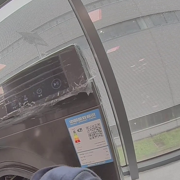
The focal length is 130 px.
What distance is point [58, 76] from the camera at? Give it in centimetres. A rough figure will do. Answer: 22 cm
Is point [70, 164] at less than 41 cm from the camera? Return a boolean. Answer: true
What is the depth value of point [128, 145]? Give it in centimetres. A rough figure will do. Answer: 84 cm
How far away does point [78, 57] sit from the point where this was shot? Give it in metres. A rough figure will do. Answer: 0.23 m
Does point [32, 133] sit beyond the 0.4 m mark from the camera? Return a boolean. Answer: false
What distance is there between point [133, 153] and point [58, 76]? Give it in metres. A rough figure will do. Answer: 0.87 m
